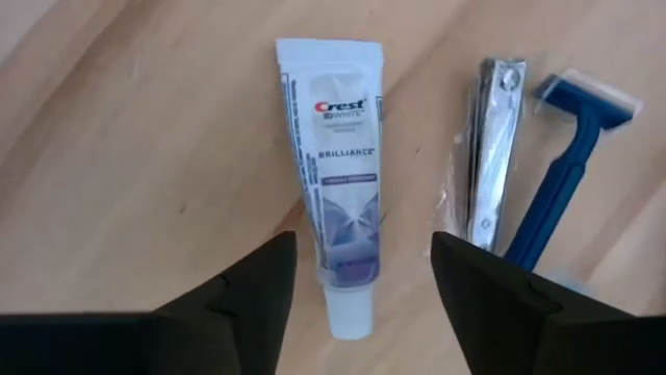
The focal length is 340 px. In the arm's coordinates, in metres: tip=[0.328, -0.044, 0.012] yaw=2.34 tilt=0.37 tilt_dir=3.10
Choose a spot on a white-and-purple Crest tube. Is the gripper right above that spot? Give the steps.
White-and-purple Crest tube: pixel (333, 177)
Where the gripper would land: (366, 249)
Error right in the picture: about -0.011 m
Error up in the picture: about 0.023 m
Picture right, in the arm's axes = (cos(yaw), sin(yaw)) = (cos(2.34), sin(2.34)) = (-0.696, 0.718)
Picture up, in the arm's axes = (-sin(yaw), cos(yaw)) = (-0.718, -0.696)
Move = error right * picture right + error up * picture up = -0.011 * (-0.696, 0.718) + 0.023 * (-0.718, -0.696) = (-0.009, -0.024) m
Goal = tip + move = (0.328, -0.044) + (-0.009, -0.024) = (0.319, -0.068) m
Distance to move = sqrt((-0.009)^2 + (-0.024)^2) = 0.026 m
Lined up (within 0.02 m)? 0.026 >= 0.02, so no
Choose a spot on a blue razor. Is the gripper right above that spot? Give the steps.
Blue razor: pixel (567, 177)
Where the gripper would land: (366, 249)
Error right in the picture: about 0.084 m
Error up in the picture: about 0.022 m
Picture right, in the arm's axes = (cos(yaw), sin(yaw)) = (cos(2.34), sin(2.34)) = (-0.696, 0.718)
Picture up, in the arm's axes = (-sin(yaw), cos(yaw)) = (-0.718, -0.696)
Move = error right * picture right + error up * picture up = 0.084 * (-0.696, 0.718) + 0.022 * (-0.718, -0.696) = (-0.074, 0.045) m
Goal = tip + move = (0.328, -0.044) + (-0.074, 0.045) = (0.254, 0.001) m
Distance to move = sqrt((-0.074)^2 + 0.045^2) = 0.087 m
Lined up (within 0.02 m)? 0.087 >= 0.02, so no
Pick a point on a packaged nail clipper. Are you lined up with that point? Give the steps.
Packaged nail clipper: pixel (489, 156)
Where the gripper would land: (366, 249)
Error right in the picture: about 0.051 m
Error up in the picture: about 0.030 m
Picture right, in the arm's axes = (cos(yaw), sin(yaw)) = (cos(2.34), sin(2.34)) = (-0.696, 0.718)
Picture up, in the arm's axes = (-sin(yaw), cos(yaw)) = (-0.718, -0.696)
Move = error right * picture right + error up * picture up = 0.051 * (-0.696, 0.718) + 0.030 * (-0.718, -0.696) = (-0.057, 0.016) m
Goal = tip + move = (0.328, -0.044) + (-0.057, 0.016) = (0.271, -0.028) m
Distance to move = sqrt((-0.057)^2 + 0.016^2) = 0.059 m
Lined up (within 0.02 m)? 0.059 >= 0.02, so no
